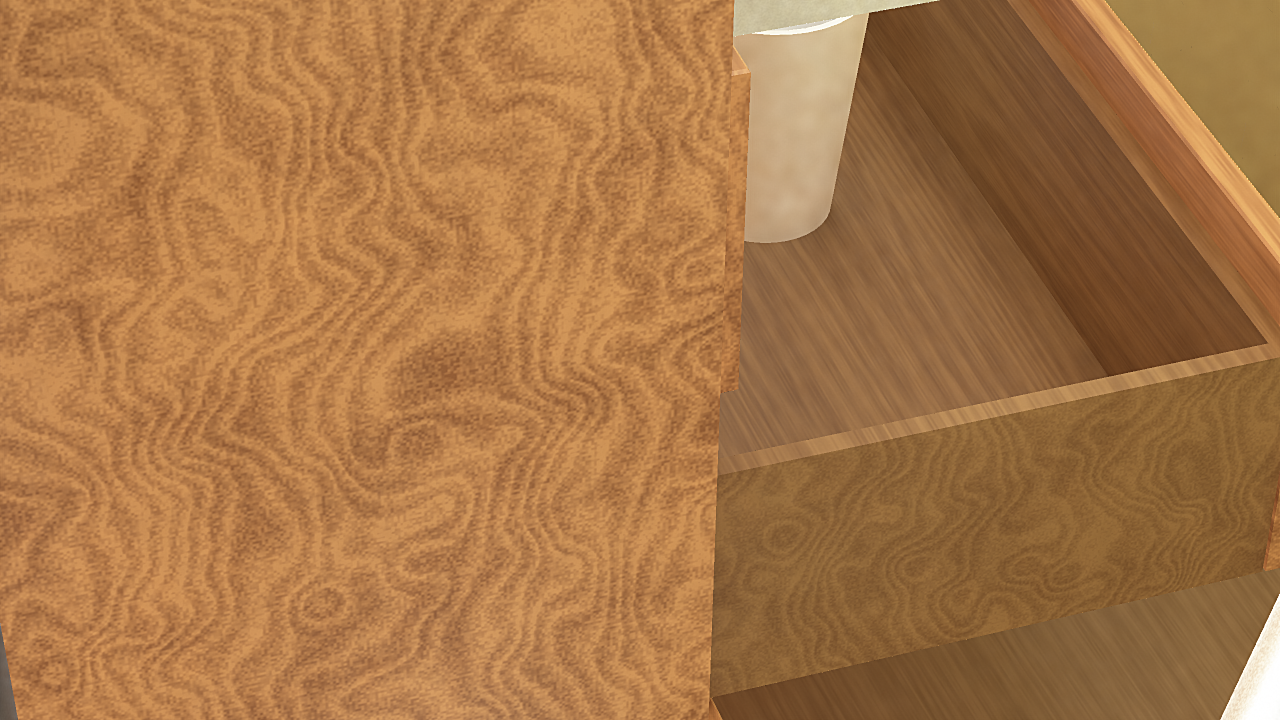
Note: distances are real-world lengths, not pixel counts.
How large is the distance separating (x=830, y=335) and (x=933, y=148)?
0.444ft

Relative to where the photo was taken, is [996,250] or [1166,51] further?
[1166,51]

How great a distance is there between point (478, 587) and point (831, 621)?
0.482 ft

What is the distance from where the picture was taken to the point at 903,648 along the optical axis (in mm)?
1187

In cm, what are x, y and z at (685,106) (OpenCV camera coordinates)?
(1.3, -7.4, 98.9)

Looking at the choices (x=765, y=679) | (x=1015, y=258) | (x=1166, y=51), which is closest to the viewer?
(x=765, y=679)

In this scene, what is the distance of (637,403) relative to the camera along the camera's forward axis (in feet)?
3.457

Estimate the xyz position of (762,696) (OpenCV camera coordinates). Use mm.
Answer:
(50, 137, 1379)

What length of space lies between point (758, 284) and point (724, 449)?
102mm

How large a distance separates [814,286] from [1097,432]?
21.9cm

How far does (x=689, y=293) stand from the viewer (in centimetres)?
103.3

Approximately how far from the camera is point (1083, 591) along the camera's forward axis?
3.935 feet

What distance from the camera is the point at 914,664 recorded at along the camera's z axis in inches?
54.92

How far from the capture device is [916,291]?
4.413 ft

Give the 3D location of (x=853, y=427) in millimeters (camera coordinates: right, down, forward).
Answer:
(80, 25, 1279)

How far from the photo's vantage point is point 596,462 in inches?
41.86

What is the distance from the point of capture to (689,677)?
1137mm

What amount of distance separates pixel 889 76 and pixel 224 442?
52.9 cm

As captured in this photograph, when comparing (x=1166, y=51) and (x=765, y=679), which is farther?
(x=1166, y=51)

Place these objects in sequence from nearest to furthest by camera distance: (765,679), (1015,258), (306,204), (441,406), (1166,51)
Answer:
(306,204) → (441,406) → (765,679) → (1015,258) → (1166,51)

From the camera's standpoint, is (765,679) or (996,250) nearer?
(765,679)

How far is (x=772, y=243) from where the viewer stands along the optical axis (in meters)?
1.368

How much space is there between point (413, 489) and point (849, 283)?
346 millimetres
